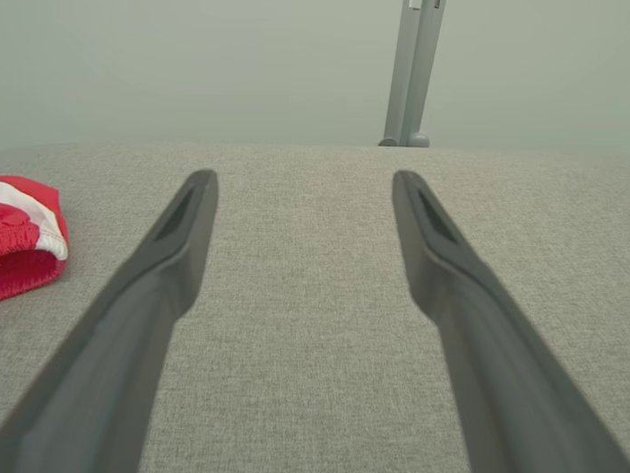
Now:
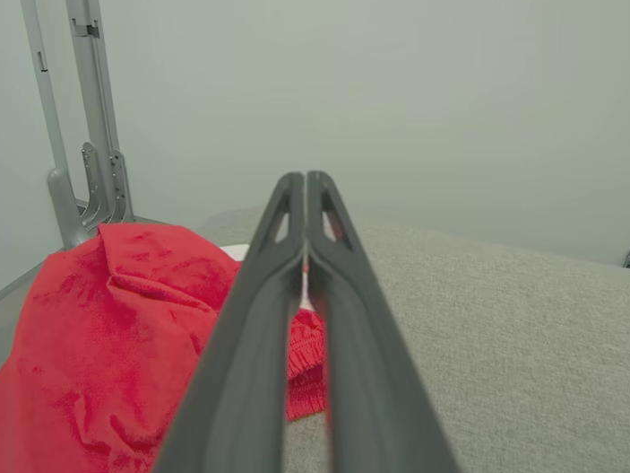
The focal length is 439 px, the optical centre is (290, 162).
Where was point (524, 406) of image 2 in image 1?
[227, 246]
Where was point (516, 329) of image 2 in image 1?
[236, 195]
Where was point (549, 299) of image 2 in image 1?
[271, 170]
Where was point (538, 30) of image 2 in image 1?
out of view
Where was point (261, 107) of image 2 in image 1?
[18, 53]
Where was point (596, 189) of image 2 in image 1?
[345, 95]
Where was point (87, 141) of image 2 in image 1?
out of view
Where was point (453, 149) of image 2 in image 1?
[223, 74]
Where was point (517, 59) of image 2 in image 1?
out of view
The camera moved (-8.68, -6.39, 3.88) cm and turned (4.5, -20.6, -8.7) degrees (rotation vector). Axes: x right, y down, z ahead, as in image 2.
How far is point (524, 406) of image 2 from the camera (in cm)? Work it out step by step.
Same point in image 1: (227, 246)
Lens distortion: small
Without the rotation = (227, 246) rotated by (-4.5, 20.6, 8.7) degrees = (371, 285)
Shift in x = 371 - 524 = -153 px
Pixels from centre = 371 - 290 = 81 px
Depth = (focal length * move right - pixels from centre * move ahead) / shift = (439 * (-8.68) - 81 * 3.88) / (-153) = (-3810.52 - 314.28) / (-153) = -4124.8 / (-153) = 27.0 cm
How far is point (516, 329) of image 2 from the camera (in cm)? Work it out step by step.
Same point in image 1: (236, 195)
Lens distortion: small
Without the rotation = (236, 195) rotated by (-4.5, 20.6, 8.7) degrees = (388, 235)
Shift in x = 388 - 516 = -128 px
Pixels from centre = 388 - 290 = 98 px
Depth = (focal length * move right - pixels from centre * move ahead) / shift = (439 * (-8.68) - 98 * 3.88) / (-128) = (-3810.52 - 380.24) / (-128) = -4190.76 / (-128) = 32.7 cm
